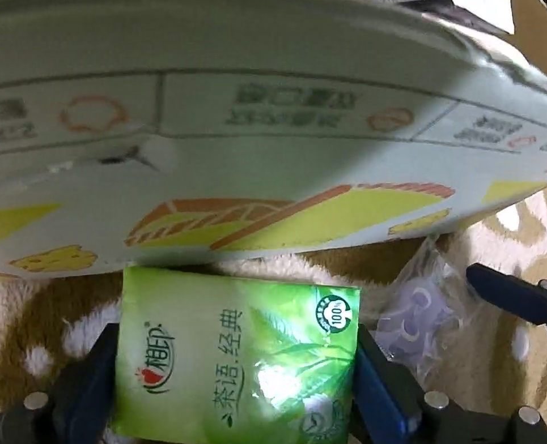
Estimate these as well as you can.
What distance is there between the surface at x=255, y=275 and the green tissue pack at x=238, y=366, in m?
Best guess: 0.047 m.
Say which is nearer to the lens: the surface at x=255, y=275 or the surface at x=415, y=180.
Looks like the surface at x=415, y=180.
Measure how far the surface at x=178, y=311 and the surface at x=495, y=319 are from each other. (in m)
It's about 0.173 m.
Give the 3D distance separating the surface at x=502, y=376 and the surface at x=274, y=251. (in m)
That's roughly 0.157 m.
